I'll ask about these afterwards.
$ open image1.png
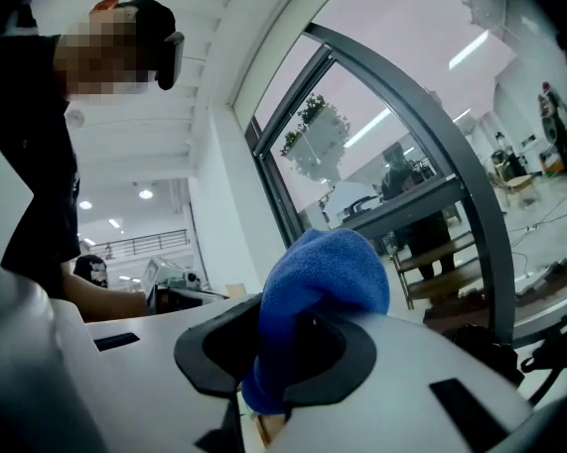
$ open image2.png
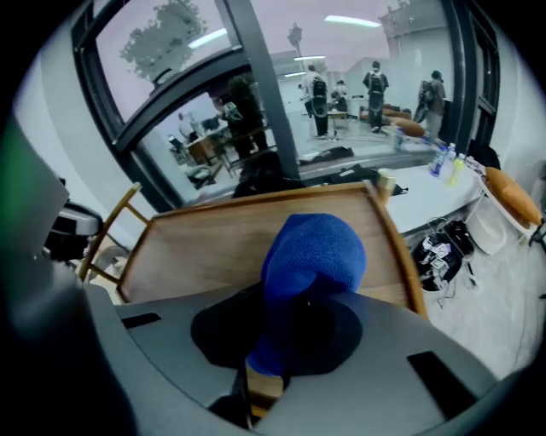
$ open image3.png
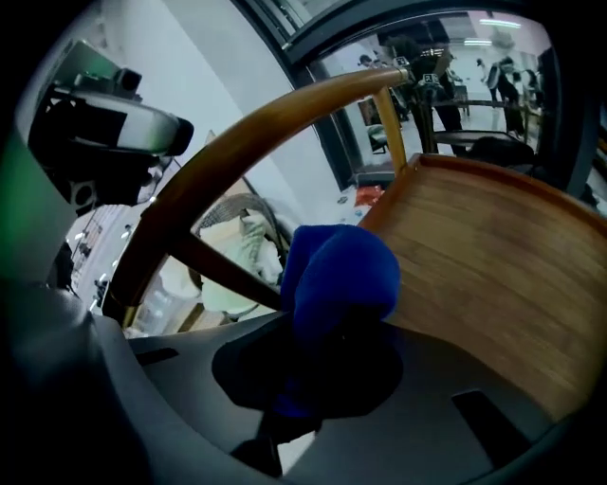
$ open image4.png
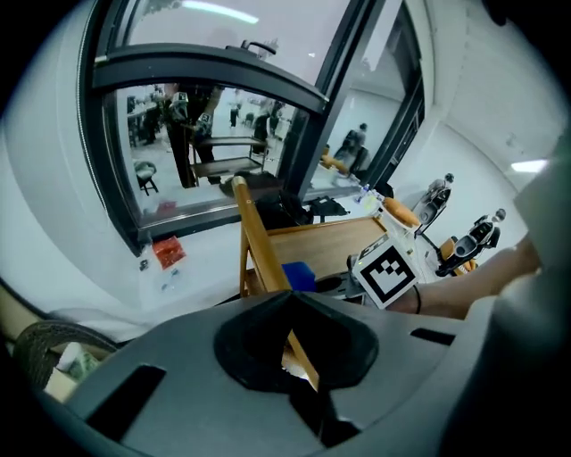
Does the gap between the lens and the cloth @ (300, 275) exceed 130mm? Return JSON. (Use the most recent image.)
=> {"value": true}
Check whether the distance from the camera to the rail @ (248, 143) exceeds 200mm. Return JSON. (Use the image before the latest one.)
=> {"value": false}
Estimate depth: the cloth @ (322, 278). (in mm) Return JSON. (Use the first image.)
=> {"value_mm": 78}
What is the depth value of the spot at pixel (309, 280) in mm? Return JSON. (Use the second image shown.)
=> {"value_mm": 76}
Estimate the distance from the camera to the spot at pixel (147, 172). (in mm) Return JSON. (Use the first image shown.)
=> {"value_mm": 1532}
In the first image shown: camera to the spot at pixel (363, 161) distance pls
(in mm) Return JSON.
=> {"value_mm": 570}
